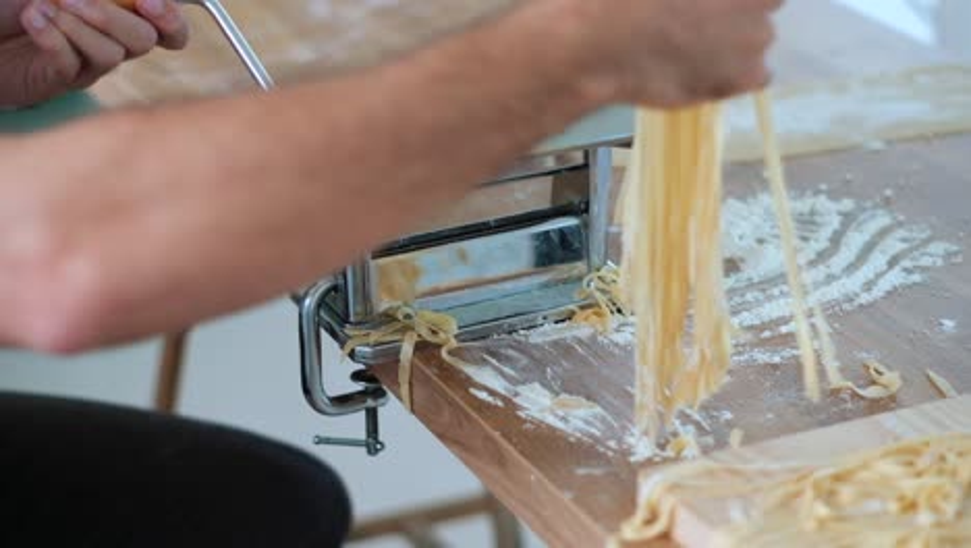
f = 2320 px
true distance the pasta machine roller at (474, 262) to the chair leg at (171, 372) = 0.66 meters
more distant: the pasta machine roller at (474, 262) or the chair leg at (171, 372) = the chair leg
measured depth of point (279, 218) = 0.92 meters
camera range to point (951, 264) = 1.31 meters
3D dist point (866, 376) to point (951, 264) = 0.16 meters
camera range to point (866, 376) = 1.18 meters
